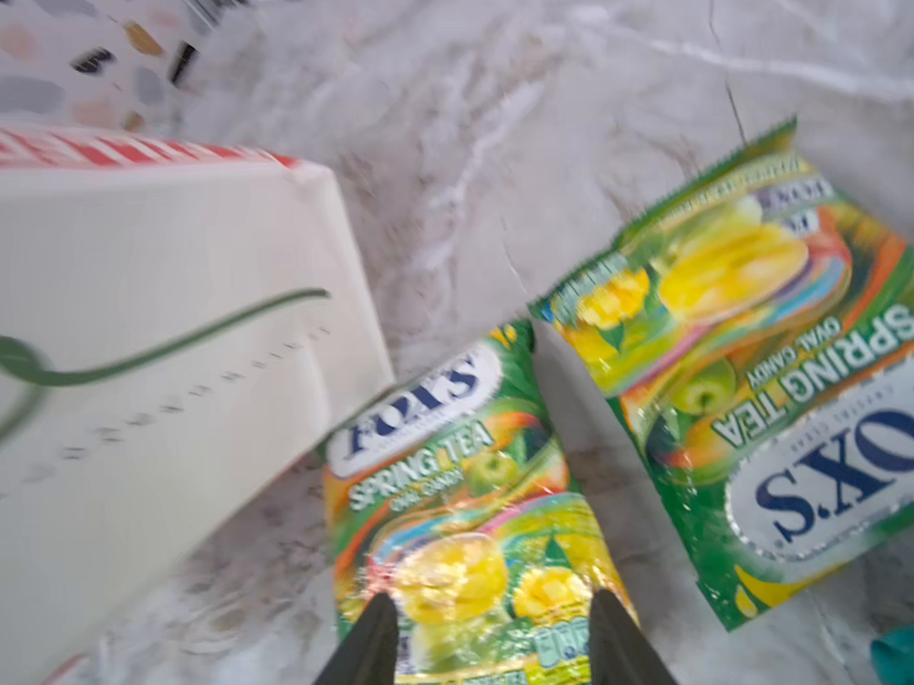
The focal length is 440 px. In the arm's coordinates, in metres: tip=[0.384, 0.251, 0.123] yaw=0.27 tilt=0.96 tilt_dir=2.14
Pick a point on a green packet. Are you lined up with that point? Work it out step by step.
Green packet: at (818, 379)
Spot straight below the gripper: (573, 599)
Gap right in the image ~ 0.094 m
Gap up in the image ~ 0.065 m
Image right, in the arm's axes = (cos(yaw), sin(yaw)) = (cos(0.27), sin(0.27)) = (0.964, 0.267)
Image up, in the arm's axes = (-sin(yaw), cos(yaw)) = (-0.267, 0.964)
Move = gap right * image right + gap up * image up = 0.094 * (0.964, 0.267) + 0.065 * (-0.267, 0.964) = (0.073, 0.088) m
Target = tip + move = (0.384, 0.251) + (0.073, 0.088) = (0.457, 0.339) m
Distance to move = sqrt(0.073**2 + 0.088**2) = 0.114 m
Lined up (within 0.02 m)? 0.114 >= 0.02, so no
